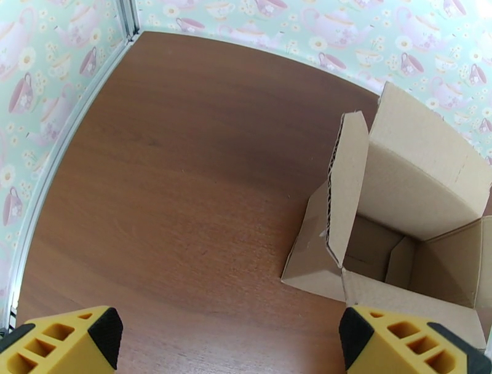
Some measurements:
**How far does the box at pixel (395, 235) sit from the gripper fingertips? Use a full sentence.**
The separation between the fingertips and the box at pixel (395, 235) measures 38.3 centimeters.

